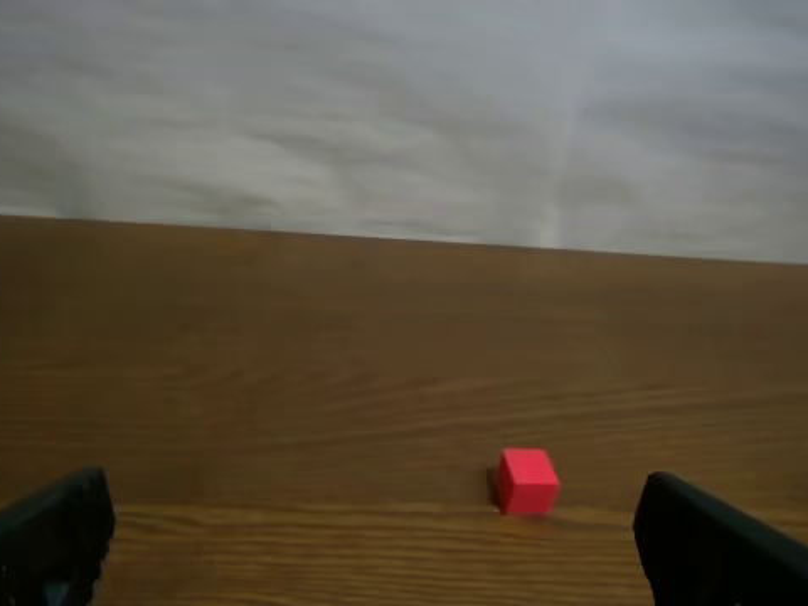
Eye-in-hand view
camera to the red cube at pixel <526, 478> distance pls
approximately 12.0 in
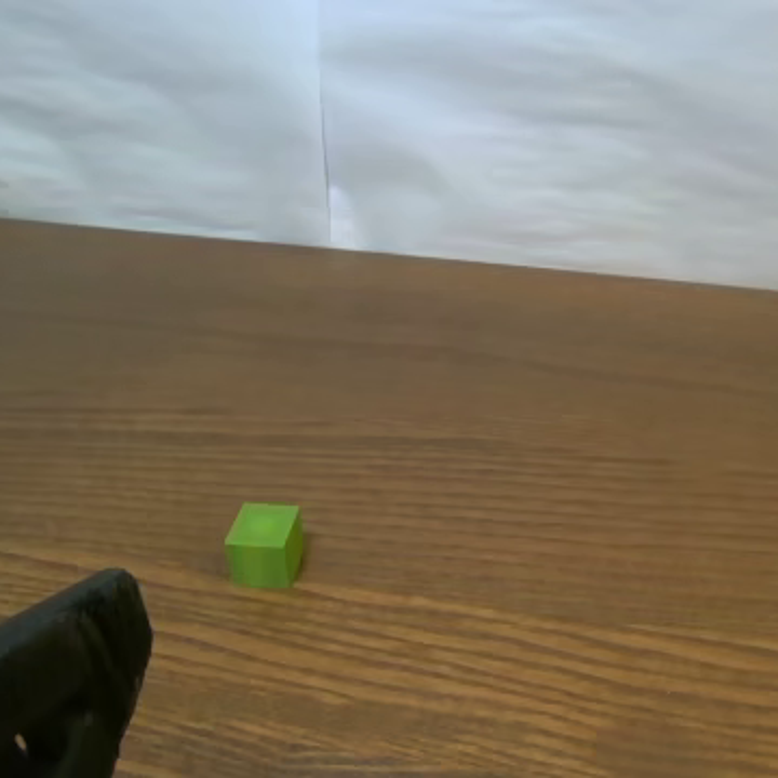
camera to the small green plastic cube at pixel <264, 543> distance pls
approximately 12.0 in
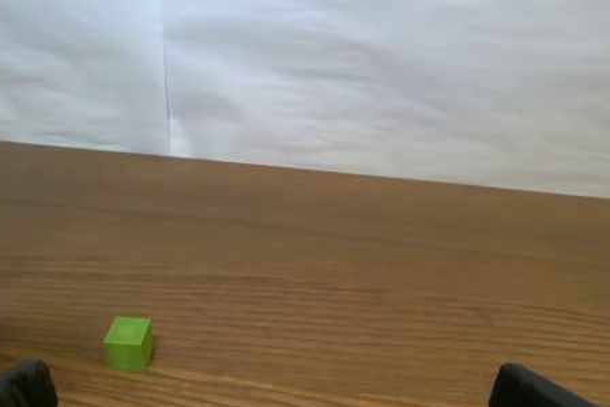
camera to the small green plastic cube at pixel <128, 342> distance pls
approximately 12.0 in
